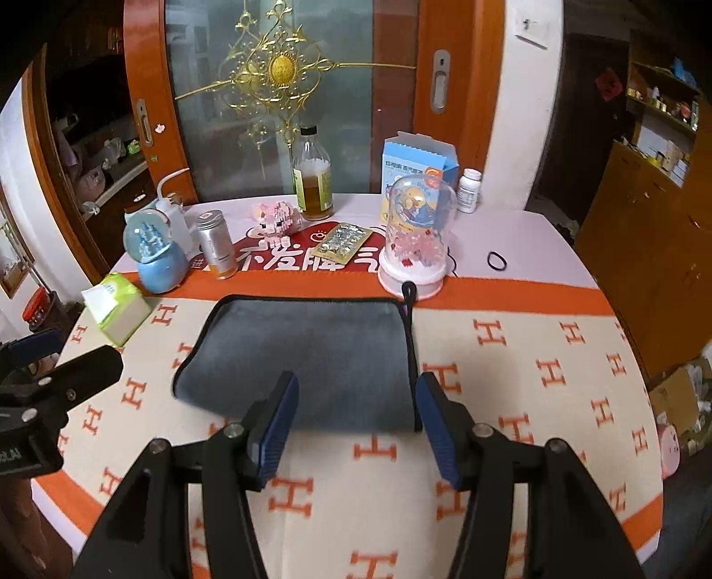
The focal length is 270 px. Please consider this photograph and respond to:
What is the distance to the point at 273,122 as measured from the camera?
0.54m

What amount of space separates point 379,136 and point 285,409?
66.7 centimetres

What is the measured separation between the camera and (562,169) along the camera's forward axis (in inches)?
81.06

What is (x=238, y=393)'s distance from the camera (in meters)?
0.29

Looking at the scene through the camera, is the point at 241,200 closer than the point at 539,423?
No

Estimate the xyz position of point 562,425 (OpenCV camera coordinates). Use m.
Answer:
(0.272, 0.157, 0.259)

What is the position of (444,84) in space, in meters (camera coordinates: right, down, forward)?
(0.195, -0.493, 0.432)

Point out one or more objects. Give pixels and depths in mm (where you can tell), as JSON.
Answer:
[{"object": "green tissue pack", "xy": [117, 307]}, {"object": "bottle", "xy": [313, 178], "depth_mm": 476}, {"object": "snow globe", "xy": [156, 254], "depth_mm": 374}, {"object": "silver can", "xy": [217, 245], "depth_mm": 387}, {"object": "domed ornament", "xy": [416, 240], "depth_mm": 346}]

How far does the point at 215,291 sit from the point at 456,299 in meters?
0.39

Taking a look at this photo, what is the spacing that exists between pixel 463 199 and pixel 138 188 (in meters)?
1.72

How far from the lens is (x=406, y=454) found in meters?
0.26

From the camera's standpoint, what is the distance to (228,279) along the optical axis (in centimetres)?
43.4

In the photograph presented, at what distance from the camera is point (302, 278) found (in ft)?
1.42

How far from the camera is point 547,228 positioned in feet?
1.87

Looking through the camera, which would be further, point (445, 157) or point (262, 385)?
point (445, 157)

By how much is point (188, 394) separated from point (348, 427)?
19.5cm

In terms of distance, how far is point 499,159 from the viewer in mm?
540

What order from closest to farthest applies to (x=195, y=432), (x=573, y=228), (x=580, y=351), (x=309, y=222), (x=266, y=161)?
(x=195, y=432)
(x=580, y=351)
(x=309, y=222)
(x=266, y=161)
(x=573, y=228)
